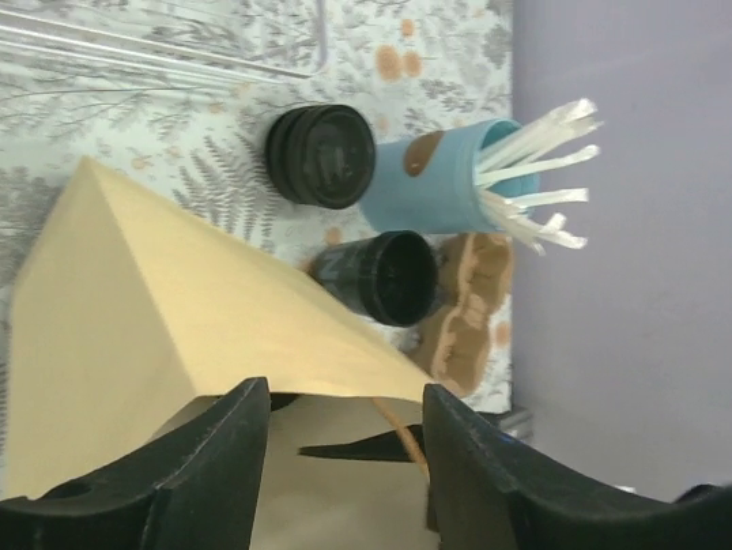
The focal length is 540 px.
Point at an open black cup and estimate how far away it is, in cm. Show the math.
Location: (389, 277)
Endpoints: (364, 239), (387, 324)
Apparent span = √((387 − 364)² + (324 − 239)²) = 88 px
Real span ≈ 8.1 cm
Distance from the camera = focal length × real span / apparent span = 540 × 8.1 / 88 = 49.7 cm
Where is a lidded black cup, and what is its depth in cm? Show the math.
Location: (320, 154)
Endpoints: (264, 157), (376, 157)
Apparent span = 376 − 264 = 112 px
Real span ≈ 10.3 cm
Distance from the camera = focal length × real span / apparent span = 540 × 10.3 / 112 = 49.7 cm
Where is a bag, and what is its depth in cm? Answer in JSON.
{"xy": [155, 324], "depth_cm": 20.9}
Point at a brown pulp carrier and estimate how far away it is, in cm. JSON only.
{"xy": [468, 317], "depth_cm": 66.0}
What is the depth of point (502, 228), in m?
0.478
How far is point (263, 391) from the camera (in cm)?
13.8
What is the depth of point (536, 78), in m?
0.766
